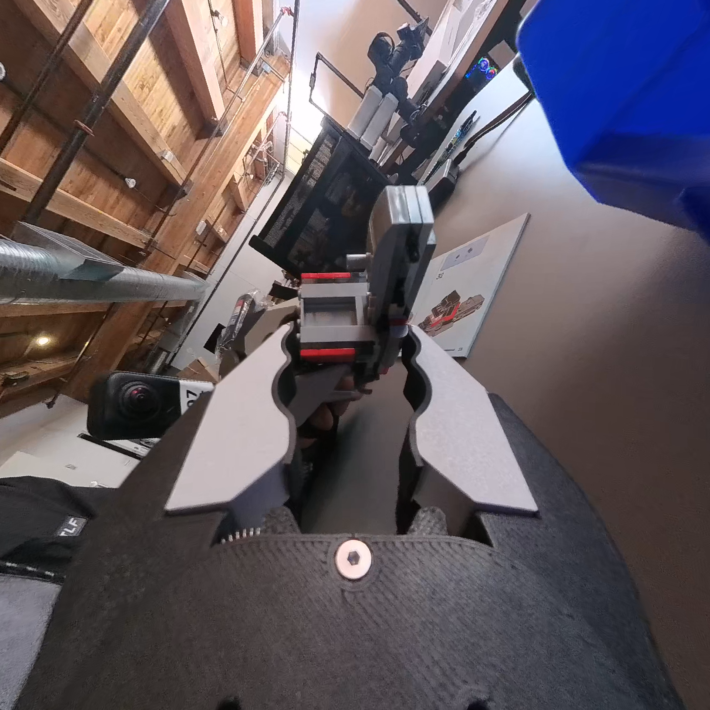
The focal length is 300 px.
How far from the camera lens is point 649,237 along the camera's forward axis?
5.41 inches

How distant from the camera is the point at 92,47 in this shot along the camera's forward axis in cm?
238.0

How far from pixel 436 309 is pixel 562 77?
170 mm

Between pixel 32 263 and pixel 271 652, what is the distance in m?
3.25

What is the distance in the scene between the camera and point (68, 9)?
2.10 meters

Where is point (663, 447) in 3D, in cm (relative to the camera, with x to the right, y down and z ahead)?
(10.1, 3.0, 9.7)

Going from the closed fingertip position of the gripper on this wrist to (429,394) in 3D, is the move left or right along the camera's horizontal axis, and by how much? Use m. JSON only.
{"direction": "right", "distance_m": 0.024}

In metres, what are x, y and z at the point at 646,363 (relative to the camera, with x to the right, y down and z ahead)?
(0.111, 0.003, 0.114)

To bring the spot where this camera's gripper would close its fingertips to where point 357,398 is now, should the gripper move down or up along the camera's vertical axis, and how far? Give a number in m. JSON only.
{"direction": "down", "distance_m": 0.045}

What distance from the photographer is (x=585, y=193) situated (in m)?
0.19

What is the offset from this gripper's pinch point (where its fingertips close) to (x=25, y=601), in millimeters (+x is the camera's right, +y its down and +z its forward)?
(-232, 190, 58)

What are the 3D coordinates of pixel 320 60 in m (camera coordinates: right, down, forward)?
(-0.399, -3.433, 3.472)

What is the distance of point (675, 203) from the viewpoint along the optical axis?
0.295 feet

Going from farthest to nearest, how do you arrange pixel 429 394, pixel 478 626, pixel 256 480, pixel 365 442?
pixel 365 442 > pixel 429 394 > pixel 256 480 > pixel 478 626

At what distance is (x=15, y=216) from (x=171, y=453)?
14.804 feet

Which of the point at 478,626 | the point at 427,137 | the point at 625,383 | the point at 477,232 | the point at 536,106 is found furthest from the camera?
the point at 427,137

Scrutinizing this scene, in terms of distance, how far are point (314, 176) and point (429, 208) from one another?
3.205 feet

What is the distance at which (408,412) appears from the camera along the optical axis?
0.23m

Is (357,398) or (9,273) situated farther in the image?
(9,273)

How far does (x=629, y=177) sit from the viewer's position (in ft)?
0.33

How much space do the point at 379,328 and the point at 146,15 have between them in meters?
3.95

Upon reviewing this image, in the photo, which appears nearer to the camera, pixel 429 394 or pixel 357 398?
pixel 429 394

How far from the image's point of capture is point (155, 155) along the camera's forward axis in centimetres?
392.6

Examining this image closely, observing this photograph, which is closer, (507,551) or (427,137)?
(507,551)

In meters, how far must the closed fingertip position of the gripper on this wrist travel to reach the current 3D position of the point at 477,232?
0.20

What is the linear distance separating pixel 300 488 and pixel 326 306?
9.94 inches

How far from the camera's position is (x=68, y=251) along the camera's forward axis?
2443 millimetres
